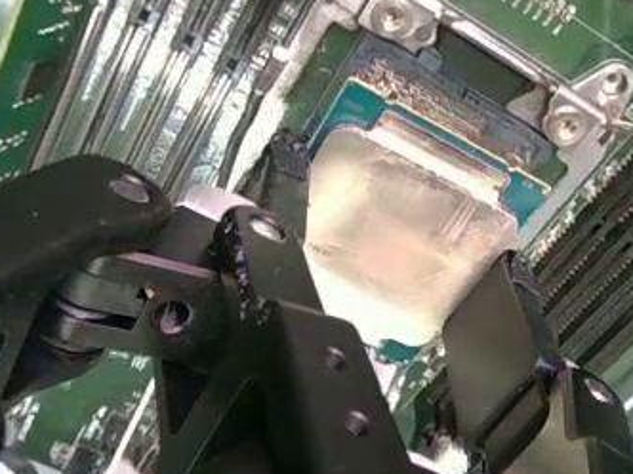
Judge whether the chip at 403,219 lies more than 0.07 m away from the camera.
Yep
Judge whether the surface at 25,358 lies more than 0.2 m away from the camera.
Nope
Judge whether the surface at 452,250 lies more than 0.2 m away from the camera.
Nope
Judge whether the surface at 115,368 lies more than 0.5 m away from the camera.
Nope
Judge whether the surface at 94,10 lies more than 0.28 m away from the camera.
Nope
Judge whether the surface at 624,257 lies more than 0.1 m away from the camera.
Yep
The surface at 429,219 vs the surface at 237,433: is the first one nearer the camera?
Nope
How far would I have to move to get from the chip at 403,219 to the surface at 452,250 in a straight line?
Approx. 0.012 m
